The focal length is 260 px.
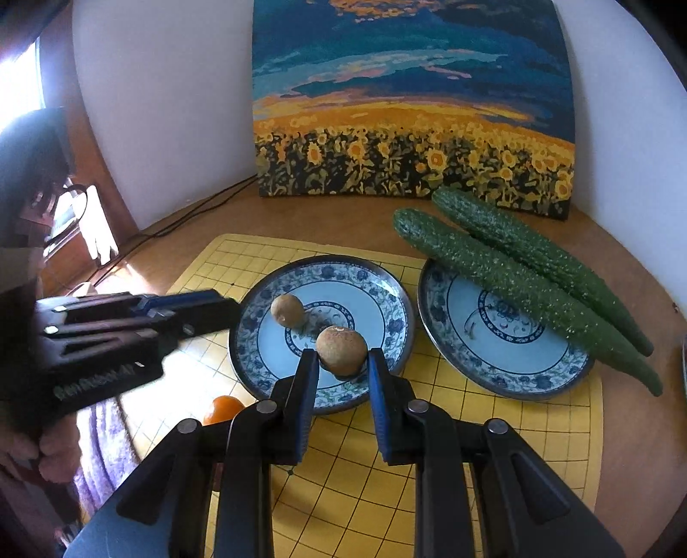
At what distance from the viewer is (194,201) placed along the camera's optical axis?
0.45 metres

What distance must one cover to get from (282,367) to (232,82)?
0.47 m

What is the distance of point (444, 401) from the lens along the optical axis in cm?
16.0

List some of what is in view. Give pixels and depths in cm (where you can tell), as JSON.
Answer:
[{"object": "purple cloth", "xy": [103, 447]}, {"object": "brown kiwi", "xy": [341, 350], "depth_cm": 11.3}, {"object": "sunflower painting", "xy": [412, 129], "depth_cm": 29.7}]

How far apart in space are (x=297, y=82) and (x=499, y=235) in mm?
341

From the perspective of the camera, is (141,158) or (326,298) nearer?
(326,298)

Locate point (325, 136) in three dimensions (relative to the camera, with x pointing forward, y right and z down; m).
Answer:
(0.331, -0.027, -0.216)

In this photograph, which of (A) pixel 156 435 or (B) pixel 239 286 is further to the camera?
(B) pixel 239 286

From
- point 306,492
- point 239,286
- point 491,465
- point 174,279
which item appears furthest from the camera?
point 174,279

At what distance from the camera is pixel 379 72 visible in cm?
26.5

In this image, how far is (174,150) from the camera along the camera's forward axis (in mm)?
372

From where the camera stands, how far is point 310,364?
106 mm

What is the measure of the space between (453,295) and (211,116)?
486mm

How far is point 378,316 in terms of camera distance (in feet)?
0.69

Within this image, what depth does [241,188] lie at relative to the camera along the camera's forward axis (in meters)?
0.45

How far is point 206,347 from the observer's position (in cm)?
21.3

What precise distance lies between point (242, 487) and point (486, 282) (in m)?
0.19

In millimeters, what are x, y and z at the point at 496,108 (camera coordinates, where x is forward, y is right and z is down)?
(246, 202, -237)
